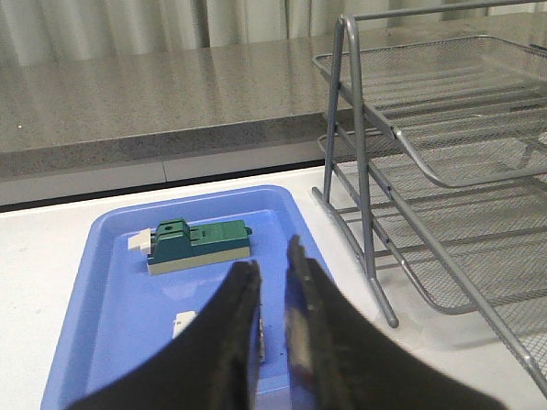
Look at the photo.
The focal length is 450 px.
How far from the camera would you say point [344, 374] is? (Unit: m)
0.068 metres
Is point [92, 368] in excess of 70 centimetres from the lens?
No
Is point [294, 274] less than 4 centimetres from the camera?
No
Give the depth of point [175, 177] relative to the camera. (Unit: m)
0.717 metres
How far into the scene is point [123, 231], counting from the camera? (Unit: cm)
60.0 centimetres
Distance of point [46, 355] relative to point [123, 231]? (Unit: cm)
19.3 centimetres
